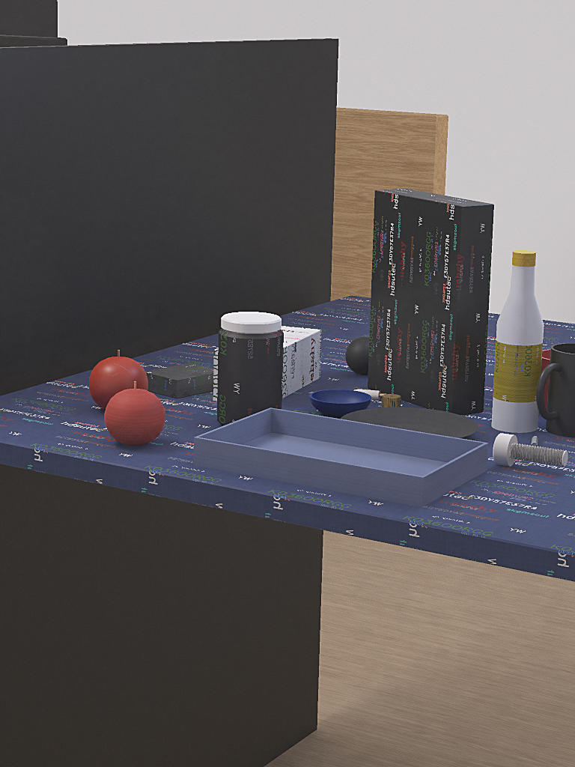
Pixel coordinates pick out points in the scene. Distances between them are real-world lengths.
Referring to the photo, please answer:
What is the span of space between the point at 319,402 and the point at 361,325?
657 millimetres

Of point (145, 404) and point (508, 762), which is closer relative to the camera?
point (145, 404)

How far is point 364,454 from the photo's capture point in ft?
6.91

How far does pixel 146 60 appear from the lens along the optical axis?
2.63m

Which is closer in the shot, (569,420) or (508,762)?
(569,420)

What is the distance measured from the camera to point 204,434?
205.7 cm

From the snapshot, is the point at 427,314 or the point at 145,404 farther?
the point at 427,314

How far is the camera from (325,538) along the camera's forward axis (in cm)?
461.1

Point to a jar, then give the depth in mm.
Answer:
[248,365], 2187 mm

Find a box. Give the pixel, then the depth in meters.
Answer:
[430,299], 2.323 meters

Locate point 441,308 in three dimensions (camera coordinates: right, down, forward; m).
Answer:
(0.205, -0.099, 2.307)

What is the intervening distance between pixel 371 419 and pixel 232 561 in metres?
0.88

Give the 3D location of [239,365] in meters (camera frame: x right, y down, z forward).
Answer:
(-0.061, -0.022, 2.189)

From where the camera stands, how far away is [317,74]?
3.08 m

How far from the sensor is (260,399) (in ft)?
7.22

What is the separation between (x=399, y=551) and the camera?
14.839ft

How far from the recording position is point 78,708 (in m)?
2.71

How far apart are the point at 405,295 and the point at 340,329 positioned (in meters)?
0.52

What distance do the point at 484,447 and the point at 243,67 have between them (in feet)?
3.49
